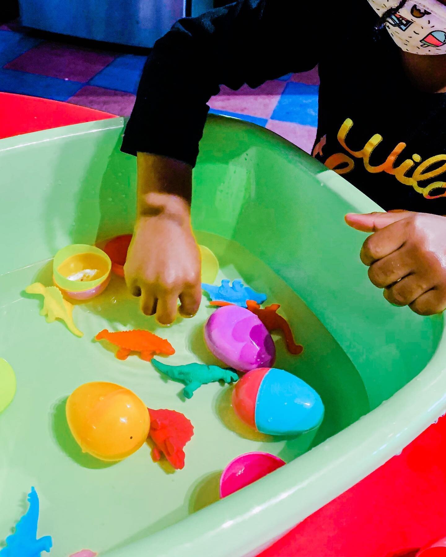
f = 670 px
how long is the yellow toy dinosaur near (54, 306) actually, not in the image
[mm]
My estimate is 54 mm.
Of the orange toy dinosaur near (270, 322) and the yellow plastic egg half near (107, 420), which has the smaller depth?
Should be the yellow plastic egg half.
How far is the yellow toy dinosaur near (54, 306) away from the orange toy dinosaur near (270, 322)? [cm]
Just about 16.4 cm.
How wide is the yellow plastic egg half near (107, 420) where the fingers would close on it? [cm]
Around 5.5 cm across.
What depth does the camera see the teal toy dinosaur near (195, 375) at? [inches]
Approximately 18.7 in.
